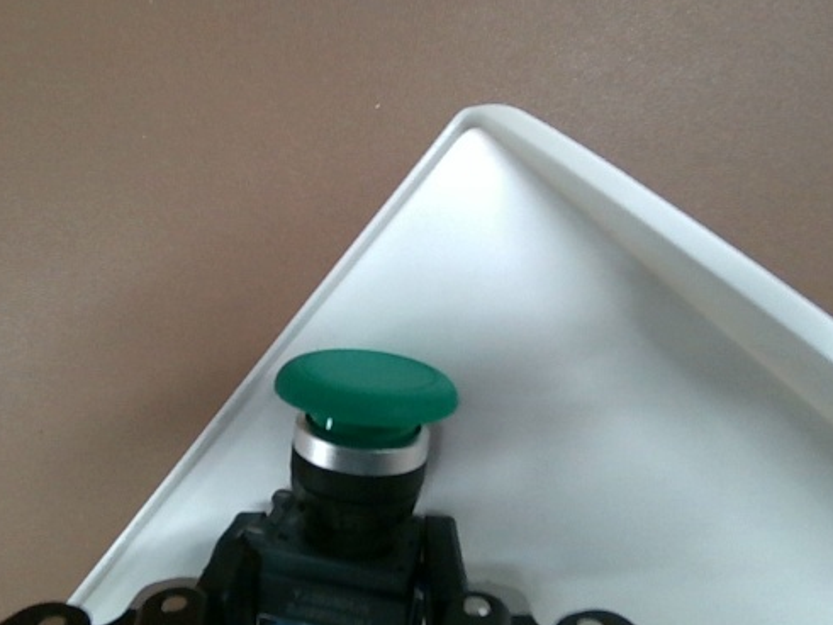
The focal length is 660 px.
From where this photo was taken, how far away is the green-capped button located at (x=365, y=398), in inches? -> About 5.4 in.
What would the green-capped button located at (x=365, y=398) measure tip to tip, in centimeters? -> About 3.8 cm.
